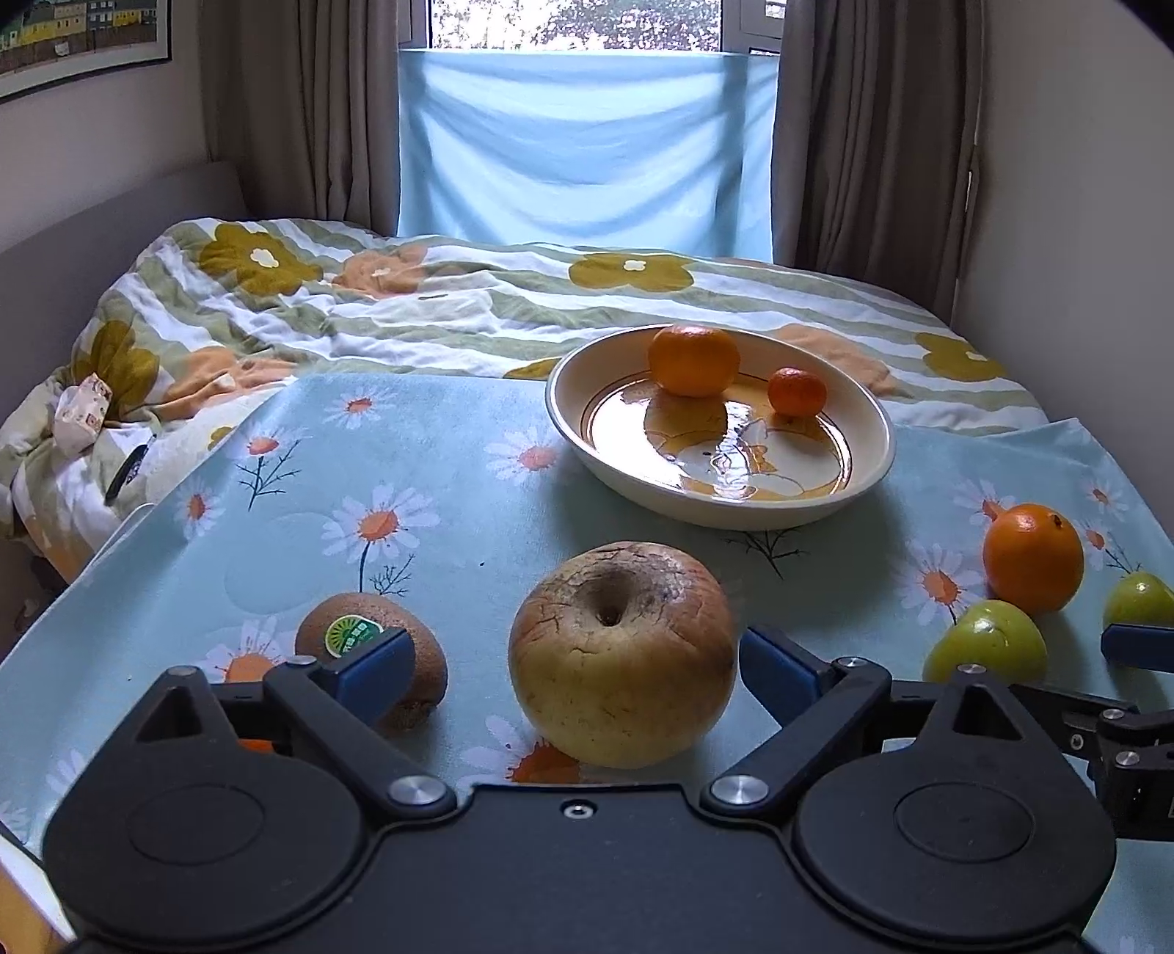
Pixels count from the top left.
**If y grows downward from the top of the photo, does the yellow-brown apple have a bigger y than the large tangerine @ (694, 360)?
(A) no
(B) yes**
(B) yes

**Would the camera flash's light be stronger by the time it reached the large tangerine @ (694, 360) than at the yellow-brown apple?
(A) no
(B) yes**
(A) no

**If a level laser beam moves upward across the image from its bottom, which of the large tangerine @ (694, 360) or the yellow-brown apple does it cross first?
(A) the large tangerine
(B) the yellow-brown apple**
(B) the yellow-brown apple

